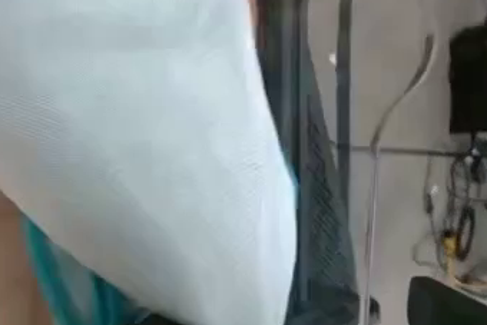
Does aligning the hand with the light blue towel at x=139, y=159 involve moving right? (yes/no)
no
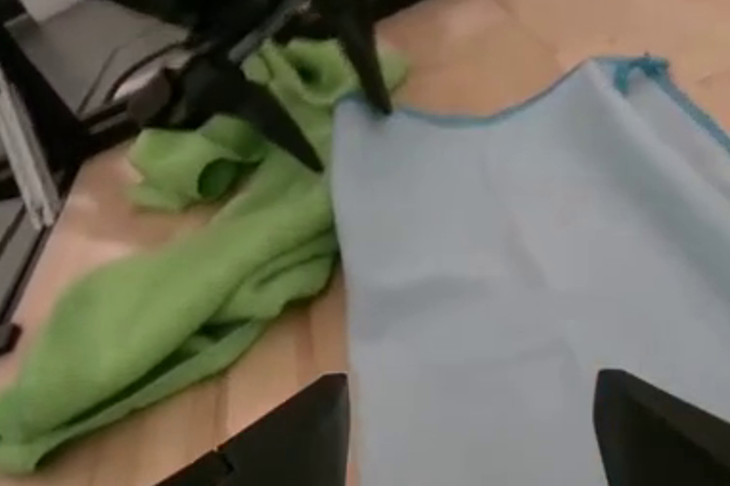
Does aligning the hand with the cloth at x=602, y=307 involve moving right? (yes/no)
yes
